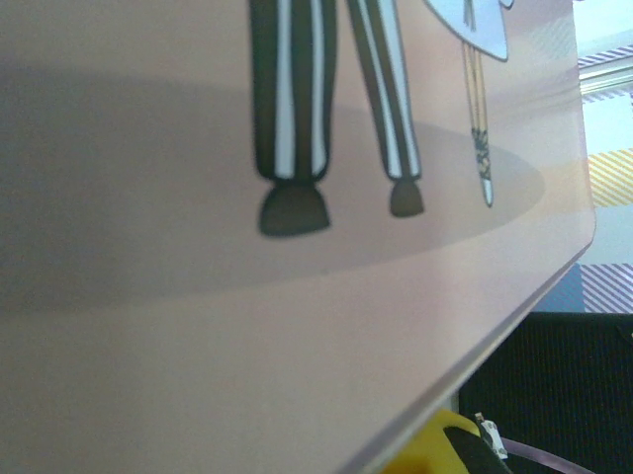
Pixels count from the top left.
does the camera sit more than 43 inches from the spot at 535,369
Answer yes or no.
no
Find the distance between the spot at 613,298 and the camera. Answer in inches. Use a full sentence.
From the lens, the spot at 613,298 is about 22.2 inches away.
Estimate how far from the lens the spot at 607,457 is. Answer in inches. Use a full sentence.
Looking through the camera, the spot at 607,457 is about 15.4 inches away.
